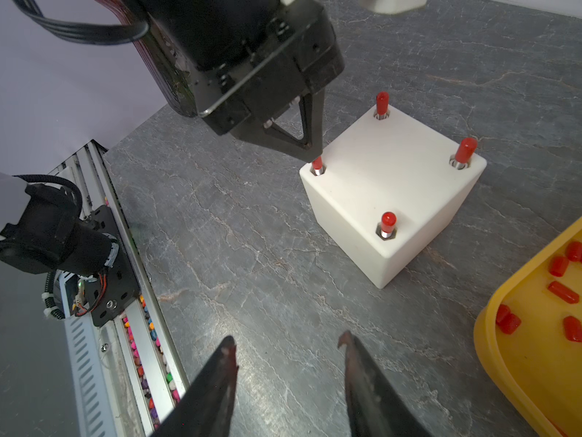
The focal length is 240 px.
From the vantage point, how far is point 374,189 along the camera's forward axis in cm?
20.1

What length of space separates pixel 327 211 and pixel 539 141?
0.929 feet

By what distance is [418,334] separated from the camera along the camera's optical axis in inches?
9.71

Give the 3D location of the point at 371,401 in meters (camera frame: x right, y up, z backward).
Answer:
(0.021, -0.044, -0.065)

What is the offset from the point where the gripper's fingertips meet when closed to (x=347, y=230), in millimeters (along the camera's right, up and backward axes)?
(50, 39, -119)

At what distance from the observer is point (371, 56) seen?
0.434m

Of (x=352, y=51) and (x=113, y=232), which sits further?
(x=352, y=51)

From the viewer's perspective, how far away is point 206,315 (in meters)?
0.309

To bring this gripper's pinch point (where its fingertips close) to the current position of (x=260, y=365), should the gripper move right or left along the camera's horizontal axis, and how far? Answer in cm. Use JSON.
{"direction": "left", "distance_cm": 3.3}

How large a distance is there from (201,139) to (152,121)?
15.7 cm

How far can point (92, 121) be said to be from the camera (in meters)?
0.524

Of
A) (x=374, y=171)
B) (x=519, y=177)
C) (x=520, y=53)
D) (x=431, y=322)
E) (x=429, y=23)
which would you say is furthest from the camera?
(x=429, y=23)

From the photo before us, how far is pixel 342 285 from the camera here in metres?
0.283

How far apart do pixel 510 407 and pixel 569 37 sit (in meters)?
0.462

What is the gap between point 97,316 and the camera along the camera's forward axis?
13.38 inches

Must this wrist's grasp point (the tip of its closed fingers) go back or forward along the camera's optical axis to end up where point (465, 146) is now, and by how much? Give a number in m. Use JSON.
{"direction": "forward", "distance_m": 0.081}

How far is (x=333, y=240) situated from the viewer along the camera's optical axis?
1.011ft

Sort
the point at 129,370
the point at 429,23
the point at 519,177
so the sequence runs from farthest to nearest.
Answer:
1. the point at 429,23
2. the point at 129,370
3. the point at 519,177

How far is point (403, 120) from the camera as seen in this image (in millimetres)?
222

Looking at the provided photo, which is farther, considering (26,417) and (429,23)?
(429,23)

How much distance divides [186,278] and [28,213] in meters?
0.182

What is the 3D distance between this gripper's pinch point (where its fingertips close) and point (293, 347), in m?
0.192

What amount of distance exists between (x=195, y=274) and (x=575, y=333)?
1.293 feet

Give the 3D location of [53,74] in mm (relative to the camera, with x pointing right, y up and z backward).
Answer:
(-446, 250, -445)

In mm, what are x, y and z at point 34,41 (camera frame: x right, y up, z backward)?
(-441, 283, -407)

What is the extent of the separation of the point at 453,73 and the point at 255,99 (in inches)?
16.04

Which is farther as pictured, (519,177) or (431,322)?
(519,177)
